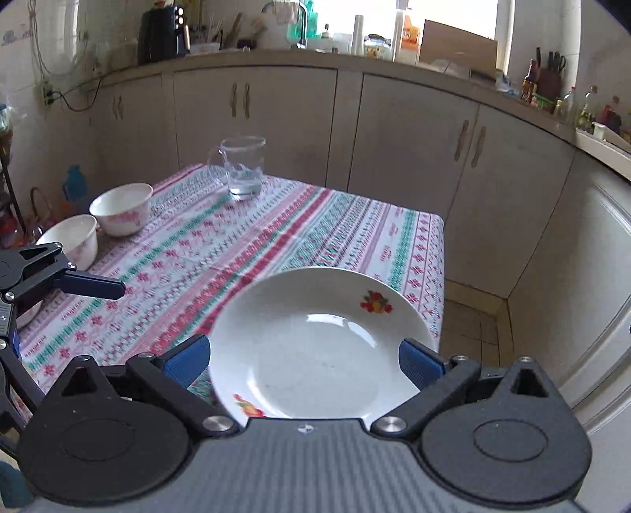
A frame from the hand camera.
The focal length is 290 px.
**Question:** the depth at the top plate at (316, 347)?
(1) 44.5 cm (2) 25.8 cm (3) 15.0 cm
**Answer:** (2) 25.8 cm

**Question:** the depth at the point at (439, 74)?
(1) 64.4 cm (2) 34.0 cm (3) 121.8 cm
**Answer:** (1) 64.4 cm

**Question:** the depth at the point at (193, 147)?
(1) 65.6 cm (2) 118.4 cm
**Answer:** (2) 118.4 cm

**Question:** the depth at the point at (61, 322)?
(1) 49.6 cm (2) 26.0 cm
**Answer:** (2) 26.0 cm

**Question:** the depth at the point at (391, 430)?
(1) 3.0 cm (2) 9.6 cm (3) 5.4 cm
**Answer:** (3) 5.4 cm

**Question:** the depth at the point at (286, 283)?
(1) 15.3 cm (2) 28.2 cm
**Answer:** (2) 28.2 cm

